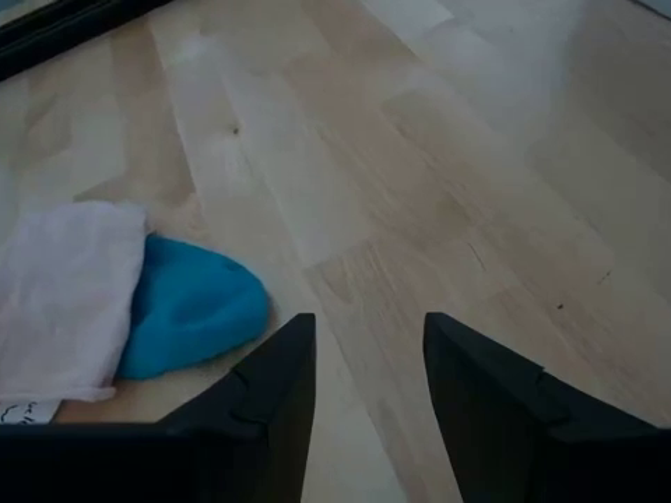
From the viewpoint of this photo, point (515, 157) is 254 mm away.
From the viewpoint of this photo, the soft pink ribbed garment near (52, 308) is 232 mm away.
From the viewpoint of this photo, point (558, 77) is 279 mm away.
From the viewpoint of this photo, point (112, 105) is 387 mm away.
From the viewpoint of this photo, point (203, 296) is 231 mm away.
